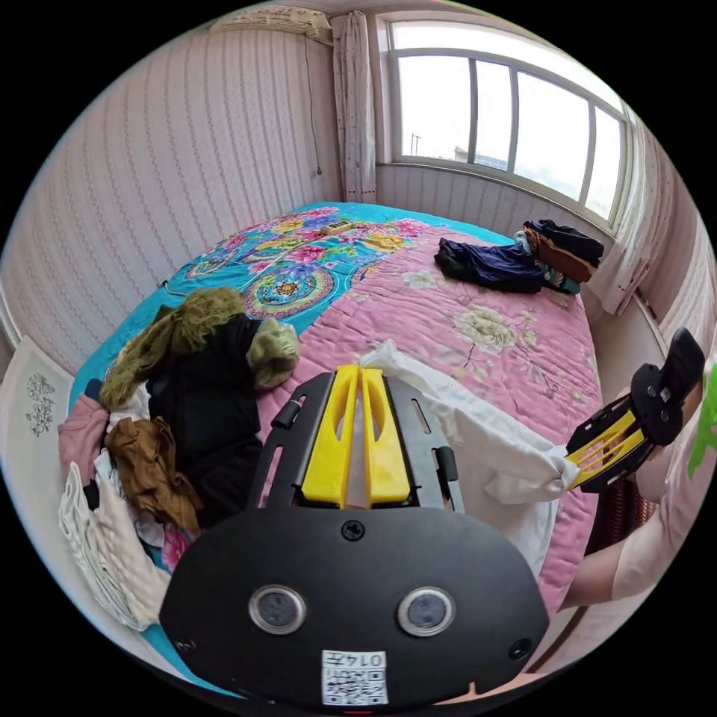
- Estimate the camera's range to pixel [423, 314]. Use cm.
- roughly 66.5cm
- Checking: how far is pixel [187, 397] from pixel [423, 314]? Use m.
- roughly 0.734m
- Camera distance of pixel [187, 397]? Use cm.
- roughly 41.4cm
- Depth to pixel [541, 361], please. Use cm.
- roughly 53.4cm
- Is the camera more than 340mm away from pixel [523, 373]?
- yes
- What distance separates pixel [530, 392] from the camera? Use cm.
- roughly 47.8cm
